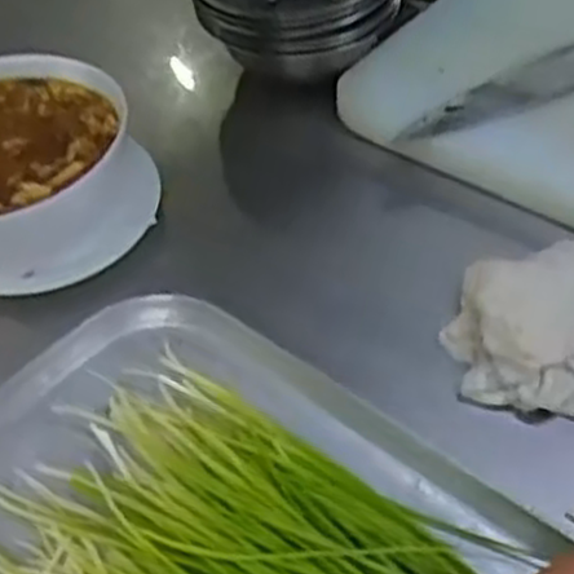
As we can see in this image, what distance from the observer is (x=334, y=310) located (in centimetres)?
67.8

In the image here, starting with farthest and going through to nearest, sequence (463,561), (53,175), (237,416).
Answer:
(53,175) > (237,416) > (463,561)

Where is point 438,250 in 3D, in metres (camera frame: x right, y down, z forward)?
(0.113, -0.028, 0.740)

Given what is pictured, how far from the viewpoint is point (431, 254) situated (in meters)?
0.736

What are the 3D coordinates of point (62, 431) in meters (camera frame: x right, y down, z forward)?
(-0.142, 0.091, 0.633)

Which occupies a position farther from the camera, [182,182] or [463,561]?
[182,182]

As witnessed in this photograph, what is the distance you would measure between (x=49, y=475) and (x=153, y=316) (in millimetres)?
132

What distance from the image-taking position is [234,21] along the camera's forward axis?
79.3cm

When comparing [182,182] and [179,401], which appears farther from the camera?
[182,182]

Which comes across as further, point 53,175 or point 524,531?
point 53,175

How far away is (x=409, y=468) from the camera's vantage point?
0.596 m

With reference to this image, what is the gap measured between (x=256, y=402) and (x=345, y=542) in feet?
0.407

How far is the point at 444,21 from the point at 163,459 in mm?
500

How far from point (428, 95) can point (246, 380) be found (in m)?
0.308

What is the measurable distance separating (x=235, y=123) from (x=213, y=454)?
1.180 feet

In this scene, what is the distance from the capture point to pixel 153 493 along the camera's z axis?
0.588 m

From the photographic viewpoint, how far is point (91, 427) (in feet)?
2.073

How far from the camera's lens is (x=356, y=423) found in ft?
2.023

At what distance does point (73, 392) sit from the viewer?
0.655 meters

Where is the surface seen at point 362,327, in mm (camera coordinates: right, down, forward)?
(51, 27, 668)

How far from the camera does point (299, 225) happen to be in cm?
76.0

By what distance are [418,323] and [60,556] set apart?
277mm

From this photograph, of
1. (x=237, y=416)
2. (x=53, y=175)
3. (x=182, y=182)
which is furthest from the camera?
(x=182, y=182)
